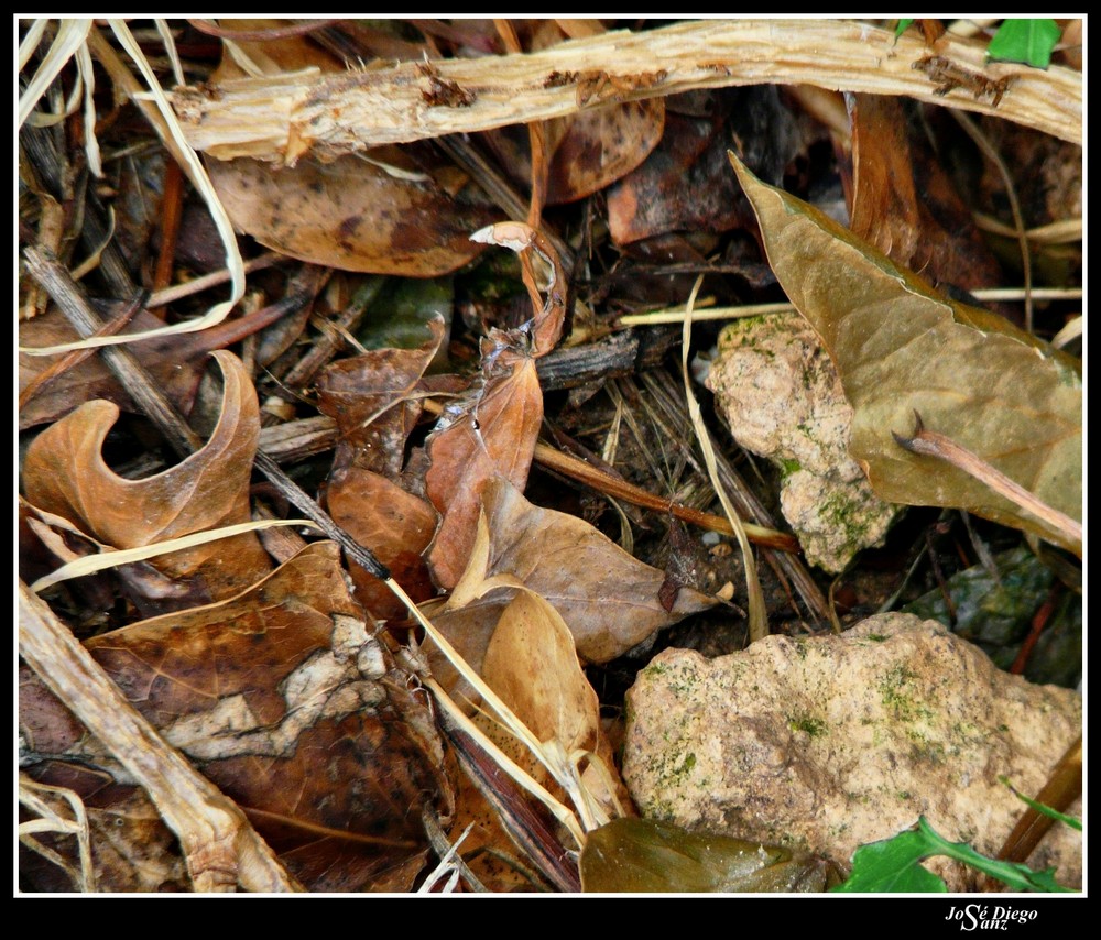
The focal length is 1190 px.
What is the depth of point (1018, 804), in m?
0.20
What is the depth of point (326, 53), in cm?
21.9
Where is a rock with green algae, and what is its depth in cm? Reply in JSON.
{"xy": [851, 742], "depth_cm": 20.4}
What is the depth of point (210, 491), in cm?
20.6
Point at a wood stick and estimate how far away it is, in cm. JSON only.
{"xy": [596, 85], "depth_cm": 21.0}
